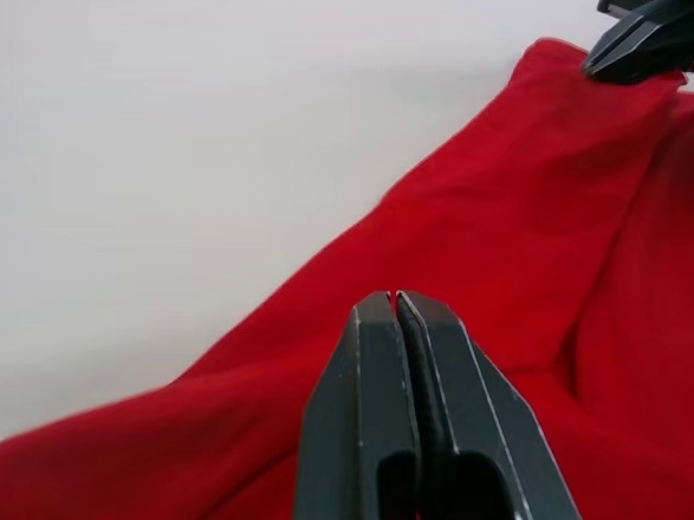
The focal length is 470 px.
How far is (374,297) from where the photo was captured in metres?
0.090

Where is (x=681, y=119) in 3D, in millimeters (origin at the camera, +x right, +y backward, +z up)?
(164, -228, 69)

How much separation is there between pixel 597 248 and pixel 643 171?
5.4 cm

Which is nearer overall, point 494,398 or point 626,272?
point 494,398

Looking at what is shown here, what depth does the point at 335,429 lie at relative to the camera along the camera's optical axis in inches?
2.38

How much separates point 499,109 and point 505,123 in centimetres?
1.4

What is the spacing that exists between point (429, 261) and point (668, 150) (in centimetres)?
14.0

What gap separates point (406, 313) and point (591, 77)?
0.619ft

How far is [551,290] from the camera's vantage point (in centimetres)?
16.4

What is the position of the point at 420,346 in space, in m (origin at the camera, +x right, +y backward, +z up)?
(0.011, -0.071, -0.013)

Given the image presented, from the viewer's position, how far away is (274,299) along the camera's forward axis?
147 millimetres

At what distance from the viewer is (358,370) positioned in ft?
0.214

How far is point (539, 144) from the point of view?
205 mm

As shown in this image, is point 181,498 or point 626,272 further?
point 626,272

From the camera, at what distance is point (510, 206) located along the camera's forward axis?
18.3 cm

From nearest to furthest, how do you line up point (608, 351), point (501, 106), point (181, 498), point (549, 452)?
point (549, 452) → point (181, 498) → point (608, 351) → point (501, 106)

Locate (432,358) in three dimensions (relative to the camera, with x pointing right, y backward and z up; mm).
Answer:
(12, -68, -14)

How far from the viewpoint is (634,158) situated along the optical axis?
206 millimetres

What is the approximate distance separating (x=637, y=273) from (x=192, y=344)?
0.161 m

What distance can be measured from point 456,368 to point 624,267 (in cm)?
14.2

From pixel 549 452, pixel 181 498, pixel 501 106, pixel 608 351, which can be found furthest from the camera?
pixel 501 106

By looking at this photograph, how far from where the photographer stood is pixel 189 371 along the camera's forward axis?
0.410 feet

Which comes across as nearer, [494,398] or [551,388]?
[494,398]
